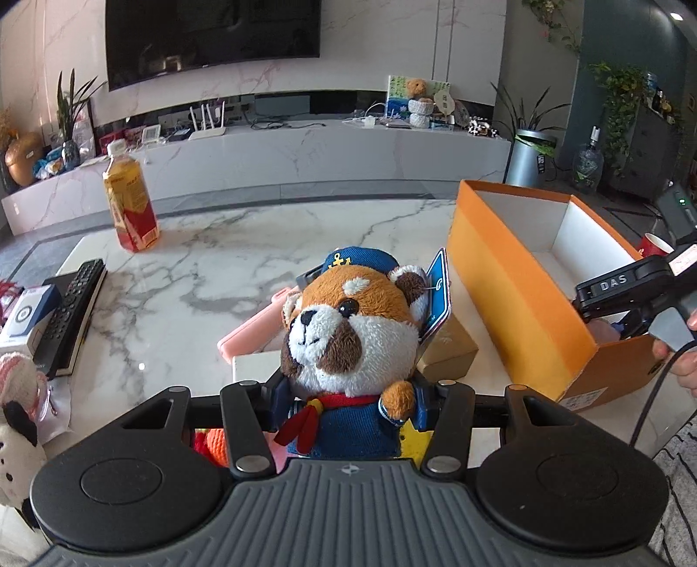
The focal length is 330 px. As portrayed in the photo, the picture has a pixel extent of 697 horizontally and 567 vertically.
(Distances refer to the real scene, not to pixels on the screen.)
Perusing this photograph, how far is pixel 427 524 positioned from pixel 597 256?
0.477 metres

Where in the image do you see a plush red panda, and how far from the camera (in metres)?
[353,332], 0.108 metres

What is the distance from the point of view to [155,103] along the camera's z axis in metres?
1.377

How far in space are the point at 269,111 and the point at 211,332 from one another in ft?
5.537

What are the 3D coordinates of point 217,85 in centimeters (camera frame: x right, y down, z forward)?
(-72.2, -112.3, 141.4)

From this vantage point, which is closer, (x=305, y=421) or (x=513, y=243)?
(x=305, y=421)

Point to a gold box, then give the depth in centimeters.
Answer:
[449,349], 27.1 centimeters

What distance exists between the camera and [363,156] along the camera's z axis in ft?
5.330

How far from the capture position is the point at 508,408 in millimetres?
84

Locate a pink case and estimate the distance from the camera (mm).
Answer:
[253,332], 294 mm

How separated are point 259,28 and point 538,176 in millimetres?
1714

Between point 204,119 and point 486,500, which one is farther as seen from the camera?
point 204,119

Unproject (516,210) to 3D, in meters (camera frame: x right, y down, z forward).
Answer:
(0.247, -0.119, 0.426)

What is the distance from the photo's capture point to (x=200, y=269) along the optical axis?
413 mm

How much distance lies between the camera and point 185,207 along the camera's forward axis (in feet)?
4.744

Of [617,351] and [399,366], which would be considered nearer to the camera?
[399,366]

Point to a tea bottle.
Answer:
(131,205)

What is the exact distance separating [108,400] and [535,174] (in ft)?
6.527

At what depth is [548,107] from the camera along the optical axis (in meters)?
1.728

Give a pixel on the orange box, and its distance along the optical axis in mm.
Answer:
[514,279], 280 mm

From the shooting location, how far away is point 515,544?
36 millimetres

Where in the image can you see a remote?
[72, 314]

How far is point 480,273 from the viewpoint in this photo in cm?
35.3
